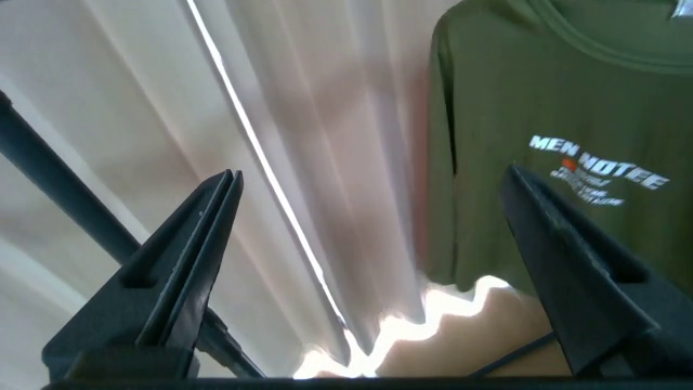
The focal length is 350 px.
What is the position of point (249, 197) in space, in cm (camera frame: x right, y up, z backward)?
(-15.9, -0.6, -61.1)

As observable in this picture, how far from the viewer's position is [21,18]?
36.6 centimetres

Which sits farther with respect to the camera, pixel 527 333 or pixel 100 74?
pixel 527 333

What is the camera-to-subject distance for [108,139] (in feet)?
1.518

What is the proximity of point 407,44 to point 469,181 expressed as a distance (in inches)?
9.62

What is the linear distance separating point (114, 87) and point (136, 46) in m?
0.061

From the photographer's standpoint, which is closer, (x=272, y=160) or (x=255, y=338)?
(x=272, y=160)

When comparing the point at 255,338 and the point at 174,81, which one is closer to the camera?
the point at 174,81

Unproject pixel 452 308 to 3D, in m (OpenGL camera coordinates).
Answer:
(0.359, -0.369, -1.130)

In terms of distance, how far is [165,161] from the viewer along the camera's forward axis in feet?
1.702

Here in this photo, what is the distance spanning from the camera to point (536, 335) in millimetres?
1021

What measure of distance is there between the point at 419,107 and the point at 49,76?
0.520m

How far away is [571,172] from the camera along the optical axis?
456 millimetres

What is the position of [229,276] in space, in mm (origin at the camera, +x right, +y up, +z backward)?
(-233, -171, -728)

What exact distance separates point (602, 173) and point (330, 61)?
0.386 metres

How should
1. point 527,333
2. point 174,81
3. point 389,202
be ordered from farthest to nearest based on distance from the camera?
point 527,333
point 389,202
point 174,81

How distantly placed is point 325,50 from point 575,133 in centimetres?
34.6

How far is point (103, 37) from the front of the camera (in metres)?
0.409

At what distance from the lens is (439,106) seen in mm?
547

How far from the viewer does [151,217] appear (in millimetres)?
552

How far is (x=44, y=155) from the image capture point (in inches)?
6.74

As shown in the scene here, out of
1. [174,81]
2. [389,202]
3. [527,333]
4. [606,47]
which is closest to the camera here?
[606,47]

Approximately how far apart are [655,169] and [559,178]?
10.7 centimetres
